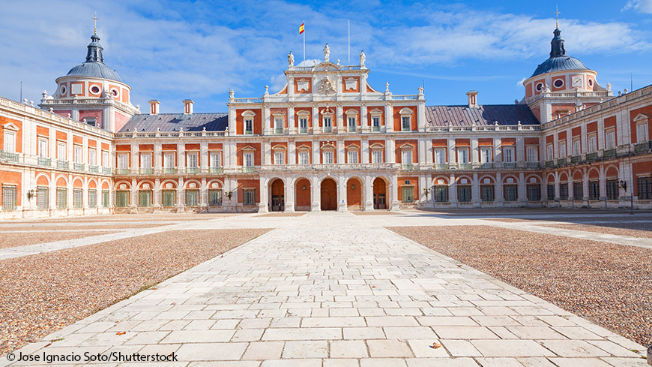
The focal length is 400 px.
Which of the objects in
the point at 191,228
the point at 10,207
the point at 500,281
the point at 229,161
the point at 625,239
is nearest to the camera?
the point at 500,281

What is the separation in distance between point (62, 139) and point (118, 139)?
9018mm

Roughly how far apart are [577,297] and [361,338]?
133 inches

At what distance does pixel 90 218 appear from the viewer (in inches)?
1208

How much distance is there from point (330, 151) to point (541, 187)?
76.5ft

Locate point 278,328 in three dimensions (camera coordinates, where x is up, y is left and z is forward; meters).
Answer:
(-1.53, 0.50, 4.19)

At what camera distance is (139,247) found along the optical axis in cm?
1121

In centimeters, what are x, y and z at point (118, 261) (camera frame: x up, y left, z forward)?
(-173, 460, 878)

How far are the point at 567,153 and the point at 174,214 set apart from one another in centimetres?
3937

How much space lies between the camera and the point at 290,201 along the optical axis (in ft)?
133

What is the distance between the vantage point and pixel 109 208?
42.0 m

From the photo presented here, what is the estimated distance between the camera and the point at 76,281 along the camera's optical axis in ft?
22.3

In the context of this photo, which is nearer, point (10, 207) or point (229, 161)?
point (10, 207)

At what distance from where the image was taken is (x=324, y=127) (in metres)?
43.2

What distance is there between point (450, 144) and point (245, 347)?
43100 millimetres

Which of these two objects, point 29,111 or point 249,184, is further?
point 249,184

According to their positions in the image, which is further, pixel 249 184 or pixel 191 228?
pixel 249 184

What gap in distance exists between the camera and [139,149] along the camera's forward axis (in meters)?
43.6

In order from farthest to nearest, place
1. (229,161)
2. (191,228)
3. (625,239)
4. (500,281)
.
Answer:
(229,161)
(191,228)
(625,239)
(500,281)

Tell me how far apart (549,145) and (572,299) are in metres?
42.8

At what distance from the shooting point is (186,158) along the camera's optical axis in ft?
144

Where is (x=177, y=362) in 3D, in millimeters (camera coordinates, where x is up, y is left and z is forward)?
(-1526, 1261, 3379)

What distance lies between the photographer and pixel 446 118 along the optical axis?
46656 mm
